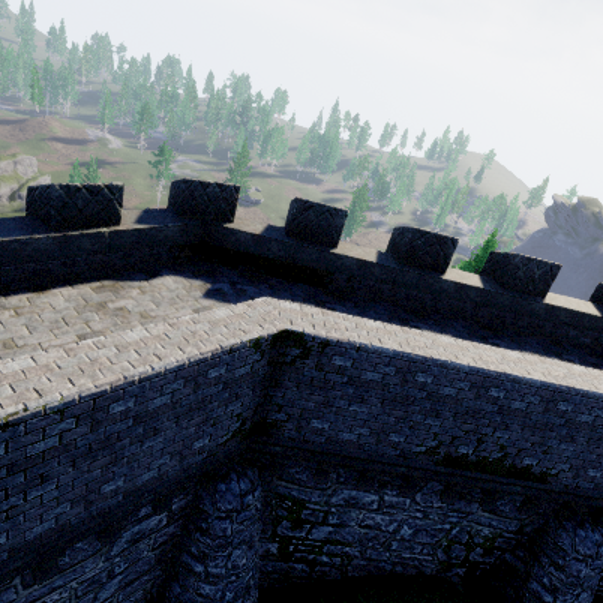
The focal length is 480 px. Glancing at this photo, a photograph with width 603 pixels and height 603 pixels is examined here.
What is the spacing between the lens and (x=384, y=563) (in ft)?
39.9

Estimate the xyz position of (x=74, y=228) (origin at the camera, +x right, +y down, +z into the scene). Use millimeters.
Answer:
(-4373, -1414, 9447)

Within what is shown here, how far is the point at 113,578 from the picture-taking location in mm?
9340

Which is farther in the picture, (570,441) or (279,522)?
(279,522)

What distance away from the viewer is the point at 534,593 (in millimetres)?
11538

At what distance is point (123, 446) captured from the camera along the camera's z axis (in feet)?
22.6

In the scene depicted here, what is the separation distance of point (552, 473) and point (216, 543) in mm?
7130

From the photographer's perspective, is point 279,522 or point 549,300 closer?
point 279,522

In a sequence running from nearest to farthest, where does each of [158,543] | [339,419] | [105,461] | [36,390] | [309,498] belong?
[36,390]
[105,461]
[339,419]
[158,543]
[309,498]

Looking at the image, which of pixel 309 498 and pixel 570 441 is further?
pixel 309 498

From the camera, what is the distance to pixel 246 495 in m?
9.99

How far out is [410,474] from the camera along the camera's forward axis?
10.1 metres

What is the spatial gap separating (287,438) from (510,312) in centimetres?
723

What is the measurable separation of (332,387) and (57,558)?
492 cm

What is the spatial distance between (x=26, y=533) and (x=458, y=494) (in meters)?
8.63

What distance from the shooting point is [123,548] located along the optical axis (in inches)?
358

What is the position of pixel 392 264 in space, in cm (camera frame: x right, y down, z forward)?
(235, -95, 1222)

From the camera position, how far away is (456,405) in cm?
915

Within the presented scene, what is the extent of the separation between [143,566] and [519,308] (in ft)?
35.3

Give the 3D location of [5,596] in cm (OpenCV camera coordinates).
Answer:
(-438, 437, 749)

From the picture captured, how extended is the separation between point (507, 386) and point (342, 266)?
16.2 ft

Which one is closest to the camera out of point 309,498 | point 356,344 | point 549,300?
point 356,344

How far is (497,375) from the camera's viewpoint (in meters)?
8.83
